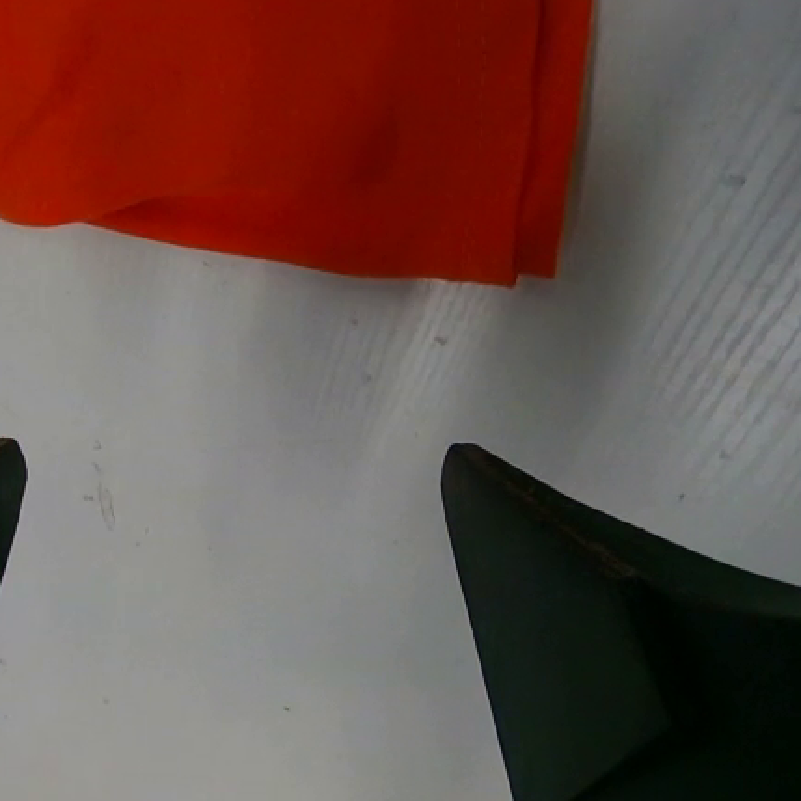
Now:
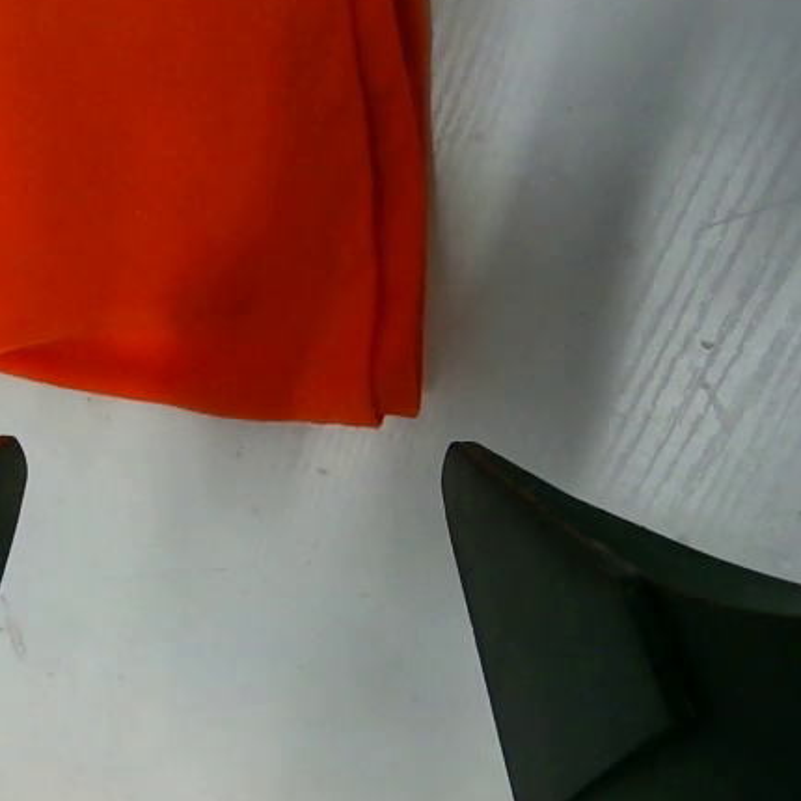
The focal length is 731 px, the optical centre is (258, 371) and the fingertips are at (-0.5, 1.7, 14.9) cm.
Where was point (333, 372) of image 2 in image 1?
[473, 229]
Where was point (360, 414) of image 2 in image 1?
[496, 272]
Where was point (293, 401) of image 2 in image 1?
[426, 260]
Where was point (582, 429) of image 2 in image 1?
[722, 298]
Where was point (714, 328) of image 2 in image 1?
out of view
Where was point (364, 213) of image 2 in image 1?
[523, 59]
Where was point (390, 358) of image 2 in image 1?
[532, 215]
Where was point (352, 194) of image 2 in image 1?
[512, 40]
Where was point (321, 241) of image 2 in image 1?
[472, 91]
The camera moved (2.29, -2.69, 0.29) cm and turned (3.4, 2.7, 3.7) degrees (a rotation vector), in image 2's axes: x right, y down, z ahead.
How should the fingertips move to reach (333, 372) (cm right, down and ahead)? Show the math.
Match in image 1: (473, 229)
Lens distortion: small
Without the rotation = (473, 229) rotated by (-3.4, -2.7, -3.7) degrees = (426, 263)
Shift in y = 263 - 372 = -109 px
Pixels from centre = 263 - 371 = -108 px
Depth = (focal length × move down - pixels from centre × move ahead) / shift = (731 × (-2.69) - (-108) × 0.29) / (-109) = (-1966.39 - (-31.32)) / (-109) = -1935.07 / (-109) = 17.8 cm
Right of the camera = (x - centre x) × depth / focal length = (333 - 258) × 17.8 / 731 = 1.8 cm
Down from the camera = (y - centre y) × depth / focal length = (372 - 371) × 17.8 / 731 = 0.0 cm
From the fingertips = (right, down, depth) - fingertips = (1.8, 0.0, 17.8) - (-0.5, 1.7, 14.9) = (2.3, -1.7, 2.9) cm
Between the fingers? no
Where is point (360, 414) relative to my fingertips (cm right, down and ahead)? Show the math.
Match in image 1: (496, 272)
Lens distortion: small
Without the rotation = (496, 272) rotated by (-3.4, -2.7, -3.7) degrees = (452, 303)
Shift in y = 303 - 414 = -111 px
Pixels from centre = 303 - 371 = -68 px
Depth = (focal length × move down - pixels from centre × move ahead) / shift = (731 × (-2.69) - (-68) × 0.29) / (-111) = (-1966.39 - (-19.72)) / (-111) = -1946.67 / (-111) = 17.5 cm
Right of the camera = (x - centre x) × depth / focal length = (360 - 258) × 17.5 / 731 = 2.4 cm
Down from the camera = (y - centre y) × depth / focal length = (414 - 371) × 17.5 / 731 = 1.0 cm
From the fingertips = (right, down, depth) - fingertips = (2.4, 1.0, 17.5) - (-0.5, 1.7, 14.9) = (2.9, -0.7, 2.6) cm
Between the fingers? no
